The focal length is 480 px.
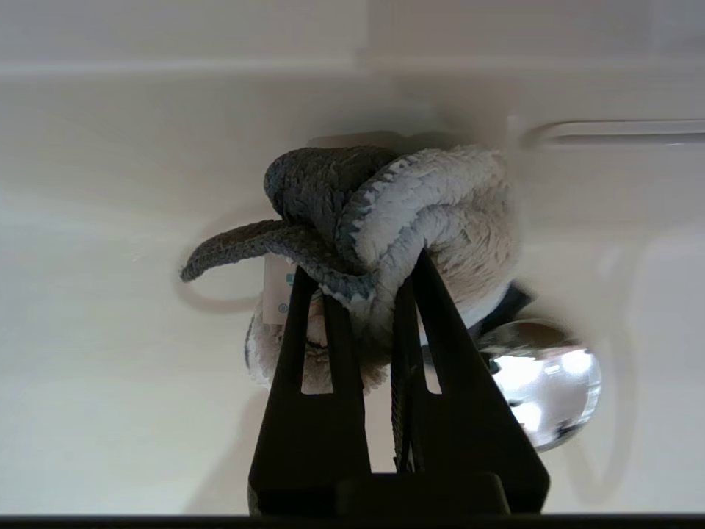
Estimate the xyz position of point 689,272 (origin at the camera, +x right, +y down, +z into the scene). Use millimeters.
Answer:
(167, 4, 247)

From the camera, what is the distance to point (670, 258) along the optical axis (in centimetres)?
24.7

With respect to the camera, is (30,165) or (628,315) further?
(628,315)

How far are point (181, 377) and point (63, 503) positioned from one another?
8.4 cm

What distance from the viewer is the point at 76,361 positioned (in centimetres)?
20.9

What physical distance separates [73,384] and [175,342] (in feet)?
0.17

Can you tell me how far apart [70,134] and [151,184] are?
0.113 feet

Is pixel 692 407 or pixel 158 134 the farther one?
pixel 692 407

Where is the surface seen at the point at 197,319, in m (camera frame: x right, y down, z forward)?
(-0.069, 0.024, 0.210)

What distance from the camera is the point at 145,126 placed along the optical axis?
17.8 centimetres

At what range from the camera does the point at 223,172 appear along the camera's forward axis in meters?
0.19

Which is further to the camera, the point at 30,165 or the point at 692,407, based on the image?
the point at 692,407

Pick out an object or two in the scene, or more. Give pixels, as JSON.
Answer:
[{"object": "towel", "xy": [407, 213]}]

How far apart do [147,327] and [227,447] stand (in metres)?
0.07

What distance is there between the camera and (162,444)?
224 millimetres

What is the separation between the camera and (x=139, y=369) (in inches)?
8.44

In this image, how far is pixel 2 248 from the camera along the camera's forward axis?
18.7 centimetres

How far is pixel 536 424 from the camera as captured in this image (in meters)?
0.23
